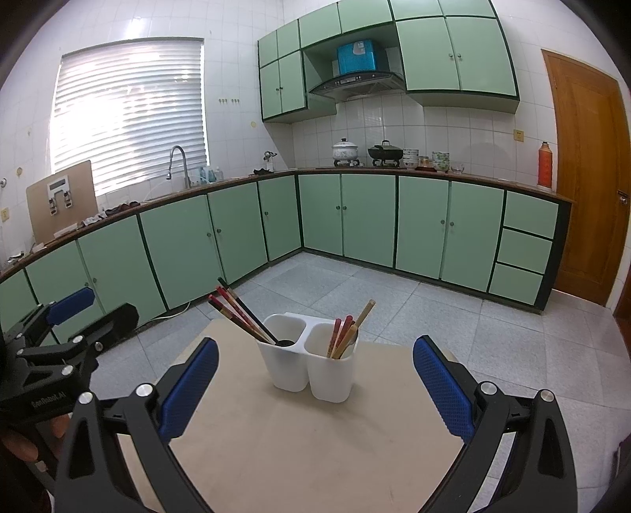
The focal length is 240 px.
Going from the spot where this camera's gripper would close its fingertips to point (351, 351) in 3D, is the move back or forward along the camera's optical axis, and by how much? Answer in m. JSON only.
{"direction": "forward", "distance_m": 0.194}

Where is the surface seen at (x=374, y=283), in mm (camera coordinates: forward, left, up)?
(1696, -420, -102)

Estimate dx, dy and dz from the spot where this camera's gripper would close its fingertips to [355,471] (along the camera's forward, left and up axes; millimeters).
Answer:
(109, -52, -237)

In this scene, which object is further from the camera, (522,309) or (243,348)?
(522,309)

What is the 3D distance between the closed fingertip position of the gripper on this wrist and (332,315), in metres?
1.30

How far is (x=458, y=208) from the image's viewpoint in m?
1.27

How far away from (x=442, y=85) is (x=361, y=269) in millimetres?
1518

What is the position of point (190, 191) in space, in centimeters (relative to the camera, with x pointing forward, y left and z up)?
(134.6, 80.2, 49.6)

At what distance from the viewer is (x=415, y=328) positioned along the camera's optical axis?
47.68 inches

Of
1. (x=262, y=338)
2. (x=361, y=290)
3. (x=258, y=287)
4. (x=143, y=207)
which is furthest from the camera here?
(x=258, y=287)

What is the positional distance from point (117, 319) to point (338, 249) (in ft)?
6.54

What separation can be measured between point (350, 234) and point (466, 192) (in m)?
0.97

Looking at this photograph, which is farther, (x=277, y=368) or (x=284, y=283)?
(x=284, y=283)

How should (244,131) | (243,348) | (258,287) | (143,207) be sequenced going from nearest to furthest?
(243,348), (143,207), (258,287), (244,131)

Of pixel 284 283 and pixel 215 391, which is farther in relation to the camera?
pixel 284 283

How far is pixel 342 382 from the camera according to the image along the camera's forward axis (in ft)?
1.06

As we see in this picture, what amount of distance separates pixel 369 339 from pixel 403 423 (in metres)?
0.90

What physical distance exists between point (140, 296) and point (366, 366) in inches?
57.46

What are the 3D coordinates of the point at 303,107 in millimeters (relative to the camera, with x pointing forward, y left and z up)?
(1798, 111, 1420)

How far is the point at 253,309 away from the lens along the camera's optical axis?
4.941ft

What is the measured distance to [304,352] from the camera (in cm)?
30.9

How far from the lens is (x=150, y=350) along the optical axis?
112.9 centimetres

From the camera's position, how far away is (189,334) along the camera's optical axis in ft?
4.20

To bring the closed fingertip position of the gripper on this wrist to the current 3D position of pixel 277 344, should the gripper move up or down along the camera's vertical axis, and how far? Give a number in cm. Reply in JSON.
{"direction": "down", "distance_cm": 7.5}

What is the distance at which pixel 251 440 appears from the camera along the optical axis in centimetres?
29.1

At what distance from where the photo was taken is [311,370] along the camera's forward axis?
326 mm

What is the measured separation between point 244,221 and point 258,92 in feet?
5.01
